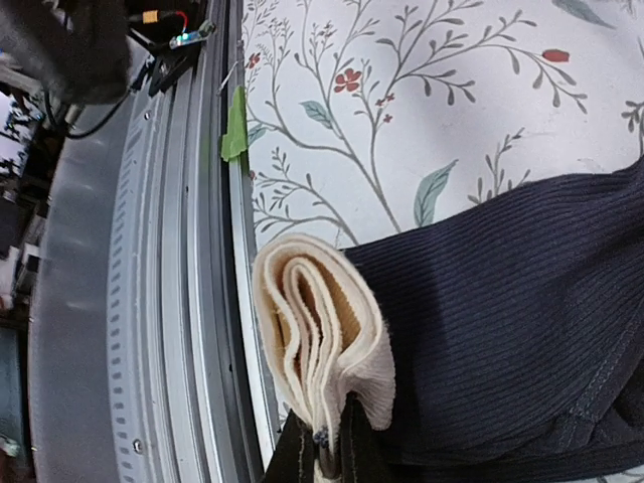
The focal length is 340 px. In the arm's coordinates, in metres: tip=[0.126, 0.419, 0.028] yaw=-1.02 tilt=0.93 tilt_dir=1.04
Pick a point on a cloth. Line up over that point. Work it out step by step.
Cloth: at (325, 337)
Spot straight below the gripper: (359, 405)
Error right in the picture ≈ 0.011 m (as if seen from straight overhead; perspective puts the point's pixel left of the landing spot)
Error up in the picture ≈ 0.022 m
Picture right, in the arm's axes = (cos(yaw), sin(yaw)) = (cos(-1.02), sin(-1.02)) = (0.523, -0.852)
Picture up, in the arm's axes = (-sin(yaw), cos(yaw)) = (0.852, 0.523)
Move = error right · picture right + error up · picture up = 0.011 · (0.523, -0.852) + 0.022 · (0.852, 0.523) = (0.024, 0.002) m
New position = tip + move = (0.126, 0.419) + (0.024, 0.002) = (0.150, 0.421) m
Length of the move = √(0.024² + 0.002²) = 0.024 m
Lined up before the move (within 0.02 m)? 0.024 ≥ 0.02, so no
